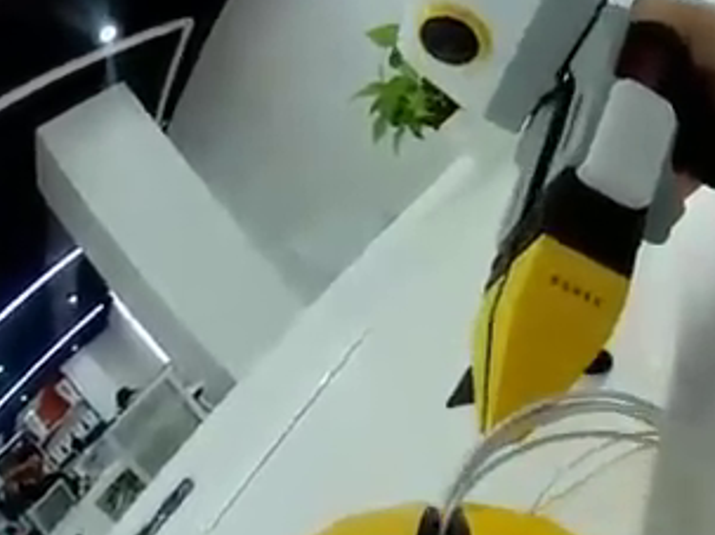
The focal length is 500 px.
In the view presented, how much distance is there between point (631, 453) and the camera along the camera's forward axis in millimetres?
154

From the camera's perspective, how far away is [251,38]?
298.3cm

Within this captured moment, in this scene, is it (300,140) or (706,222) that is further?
(300,140)

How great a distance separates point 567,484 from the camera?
167 mm

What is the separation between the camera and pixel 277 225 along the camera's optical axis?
3797mm

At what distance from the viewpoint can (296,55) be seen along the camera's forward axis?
2868 millimetres

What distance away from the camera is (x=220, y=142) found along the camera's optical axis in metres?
3.658

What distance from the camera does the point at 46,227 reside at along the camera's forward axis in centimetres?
389.9

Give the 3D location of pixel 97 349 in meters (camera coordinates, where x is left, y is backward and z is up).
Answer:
(3.137, -5.340, -0.952)

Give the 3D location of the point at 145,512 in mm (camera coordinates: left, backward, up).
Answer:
(344, -661, -373)

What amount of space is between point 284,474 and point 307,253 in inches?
134.10

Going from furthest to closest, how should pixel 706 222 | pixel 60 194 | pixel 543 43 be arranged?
pixel 60 194 > pixel 706 222 > pixel 543 43

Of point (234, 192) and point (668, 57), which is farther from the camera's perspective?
point (234, 192)

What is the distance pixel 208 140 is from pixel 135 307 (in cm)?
153.7

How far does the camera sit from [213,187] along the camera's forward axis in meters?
4.001

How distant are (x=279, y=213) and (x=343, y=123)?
1.020 m

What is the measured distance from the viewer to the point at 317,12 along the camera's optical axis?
8.620ft

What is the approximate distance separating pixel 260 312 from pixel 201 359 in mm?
434

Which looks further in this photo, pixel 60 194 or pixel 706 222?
pixel 60 194

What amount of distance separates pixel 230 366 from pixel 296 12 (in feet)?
6.764

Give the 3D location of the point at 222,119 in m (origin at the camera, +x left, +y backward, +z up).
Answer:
(1.023, -3.512, 1.092)

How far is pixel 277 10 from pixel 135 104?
3.452ft

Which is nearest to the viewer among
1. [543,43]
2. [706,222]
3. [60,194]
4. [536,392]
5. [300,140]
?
[536,392]
